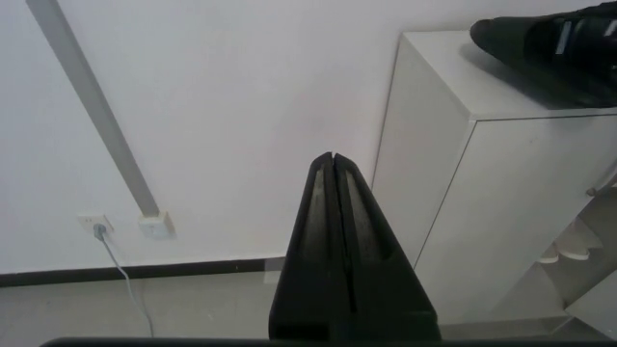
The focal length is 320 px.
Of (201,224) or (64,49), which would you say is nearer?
(64,49)

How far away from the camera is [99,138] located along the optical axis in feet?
2.211

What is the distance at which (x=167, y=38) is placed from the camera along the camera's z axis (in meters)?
0.551

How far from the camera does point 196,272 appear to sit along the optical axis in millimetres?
1034

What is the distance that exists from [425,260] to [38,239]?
1026 millimetres

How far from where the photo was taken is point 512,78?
16.50 inches

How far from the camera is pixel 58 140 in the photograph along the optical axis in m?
0.676

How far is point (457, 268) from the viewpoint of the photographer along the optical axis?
1.922ft

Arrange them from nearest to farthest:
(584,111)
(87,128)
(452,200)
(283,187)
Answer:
(584,111) < (452,200) < (87,128) < (283,187)

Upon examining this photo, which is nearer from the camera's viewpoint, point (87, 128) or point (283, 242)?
point (87, 128)

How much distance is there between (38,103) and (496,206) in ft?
2.772

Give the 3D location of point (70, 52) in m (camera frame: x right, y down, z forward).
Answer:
(-0.413, -0.221, 0.548)

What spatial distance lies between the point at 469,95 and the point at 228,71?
0.420m

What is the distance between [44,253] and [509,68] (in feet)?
4.032

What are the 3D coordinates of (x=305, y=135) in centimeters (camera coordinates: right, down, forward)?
(-0.5, -9.7, 70.9)

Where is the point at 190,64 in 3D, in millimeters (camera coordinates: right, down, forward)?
(-216, -212, 582)

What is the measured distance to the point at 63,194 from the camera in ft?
2.555

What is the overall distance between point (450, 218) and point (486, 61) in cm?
23.9

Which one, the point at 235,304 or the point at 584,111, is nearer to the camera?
the point at 584,111

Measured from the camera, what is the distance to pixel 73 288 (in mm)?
1021

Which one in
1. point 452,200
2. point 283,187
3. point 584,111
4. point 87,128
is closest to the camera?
point 584,111

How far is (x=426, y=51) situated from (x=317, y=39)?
0.193 meters

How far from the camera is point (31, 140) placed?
2.205 feet
